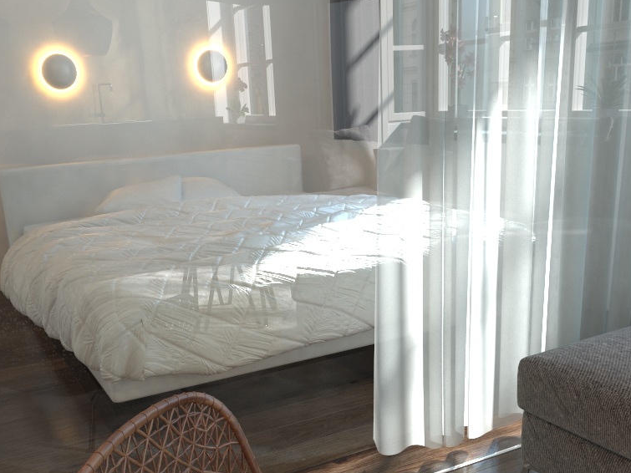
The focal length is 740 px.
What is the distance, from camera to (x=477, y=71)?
1.96m

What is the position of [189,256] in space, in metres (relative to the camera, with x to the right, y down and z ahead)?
(-0.28, 0.05, 1.65)

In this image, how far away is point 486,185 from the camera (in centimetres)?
203

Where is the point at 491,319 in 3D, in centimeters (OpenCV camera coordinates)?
(51, 24, 212)

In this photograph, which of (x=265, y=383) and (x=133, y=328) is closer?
(x=133, y=328)

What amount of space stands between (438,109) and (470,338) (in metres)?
0.65

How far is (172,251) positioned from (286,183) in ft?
1.02

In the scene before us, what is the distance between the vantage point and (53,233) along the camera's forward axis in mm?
1503

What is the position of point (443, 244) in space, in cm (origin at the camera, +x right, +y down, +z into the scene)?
(34, 2, 199)

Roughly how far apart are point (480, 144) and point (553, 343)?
0.69 metres

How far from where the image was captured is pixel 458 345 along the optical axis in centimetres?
207

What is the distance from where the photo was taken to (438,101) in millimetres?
1915

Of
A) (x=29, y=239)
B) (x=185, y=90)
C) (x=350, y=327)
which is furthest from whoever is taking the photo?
(x=350, y=327)

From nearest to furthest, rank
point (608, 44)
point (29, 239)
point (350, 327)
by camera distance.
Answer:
point (29, 239) < point (350, 327) < point (608, 44)

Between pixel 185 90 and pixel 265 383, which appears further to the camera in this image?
pixel 265 383

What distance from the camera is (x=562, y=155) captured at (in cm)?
215

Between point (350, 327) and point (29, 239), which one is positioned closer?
point (29, 239)

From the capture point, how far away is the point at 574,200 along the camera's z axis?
86.7 inches

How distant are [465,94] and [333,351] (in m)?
0.74

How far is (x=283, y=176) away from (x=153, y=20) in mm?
435

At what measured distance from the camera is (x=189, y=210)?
1.64m

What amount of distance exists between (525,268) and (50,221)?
132cm

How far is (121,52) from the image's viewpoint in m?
1.52
